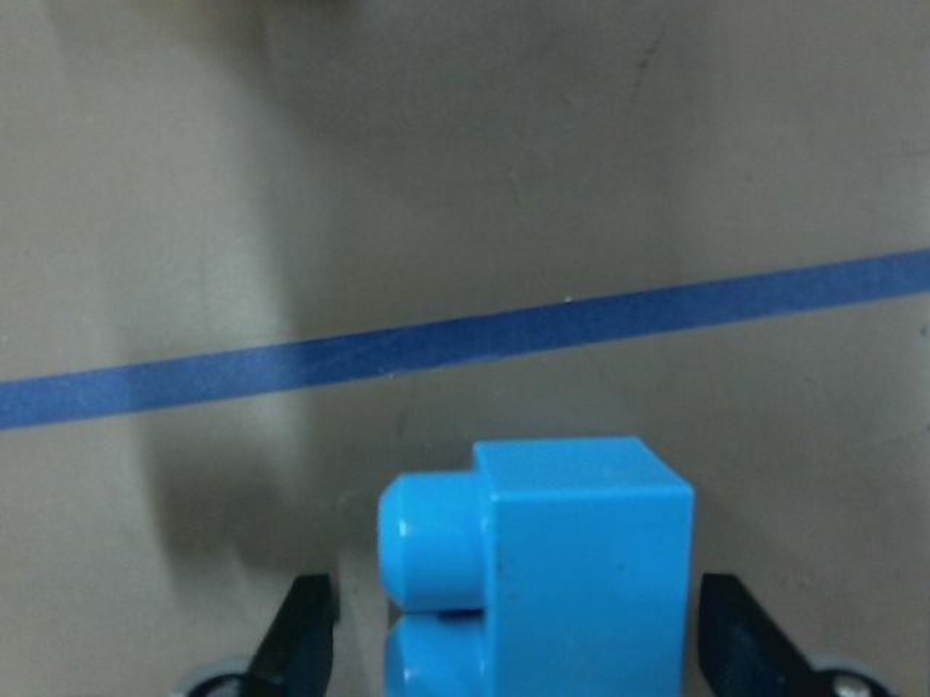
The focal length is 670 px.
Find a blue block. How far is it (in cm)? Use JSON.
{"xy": [554, 548], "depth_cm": 12.1}
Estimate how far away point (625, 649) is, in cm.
12.6
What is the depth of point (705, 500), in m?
0.161
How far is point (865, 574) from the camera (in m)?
0.170
